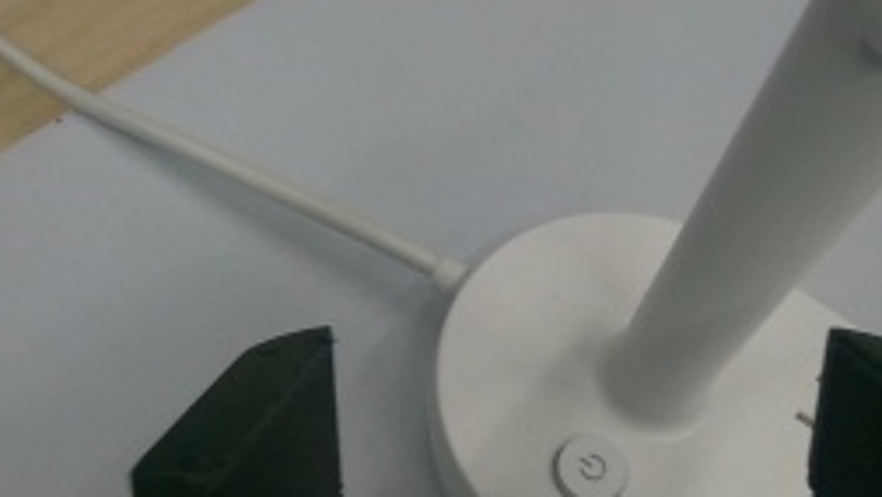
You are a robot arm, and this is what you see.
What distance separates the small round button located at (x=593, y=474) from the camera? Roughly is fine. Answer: about 16 centimetres
